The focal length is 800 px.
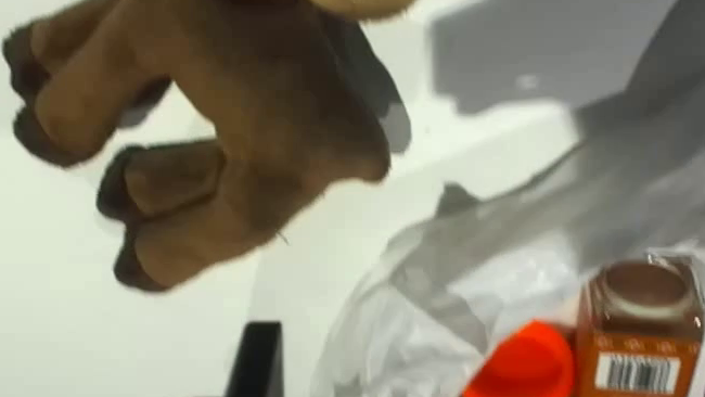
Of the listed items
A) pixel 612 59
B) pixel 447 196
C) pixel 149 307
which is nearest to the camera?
pixel 612 59

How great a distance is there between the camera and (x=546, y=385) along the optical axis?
32.5 centimetres

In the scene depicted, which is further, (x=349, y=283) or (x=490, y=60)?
(x=349, y=283)

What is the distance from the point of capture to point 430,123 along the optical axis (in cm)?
31.6

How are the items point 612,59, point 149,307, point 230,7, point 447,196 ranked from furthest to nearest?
point 149,307 > point 447,196 > point 612,59 > point 230,7

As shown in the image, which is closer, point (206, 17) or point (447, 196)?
point (206, 17)

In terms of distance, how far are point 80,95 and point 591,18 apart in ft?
0.581

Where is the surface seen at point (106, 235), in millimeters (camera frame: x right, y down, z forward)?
(-116, 18, 374)

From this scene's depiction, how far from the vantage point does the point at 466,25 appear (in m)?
0.291

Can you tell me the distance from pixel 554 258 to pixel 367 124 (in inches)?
3.55

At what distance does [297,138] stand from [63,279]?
0.622 feet

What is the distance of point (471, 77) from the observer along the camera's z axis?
0.302 metres

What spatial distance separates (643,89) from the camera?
11.58 inches

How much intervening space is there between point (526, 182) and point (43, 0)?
202 mm

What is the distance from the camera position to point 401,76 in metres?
0.306

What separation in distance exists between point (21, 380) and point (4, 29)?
0.219 m

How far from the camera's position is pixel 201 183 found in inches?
12.06

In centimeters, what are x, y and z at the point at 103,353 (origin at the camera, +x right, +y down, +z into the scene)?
(-13.4, 8.3, 42.4)

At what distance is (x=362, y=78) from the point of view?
0.308 m

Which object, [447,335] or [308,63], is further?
[447,335]

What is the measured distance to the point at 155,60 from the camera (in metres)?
0.254

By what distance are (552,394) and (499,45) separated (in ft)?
0.468

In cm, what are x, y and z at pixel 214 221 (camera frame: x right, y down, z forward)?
(-5.1, 0.9, 29.6)
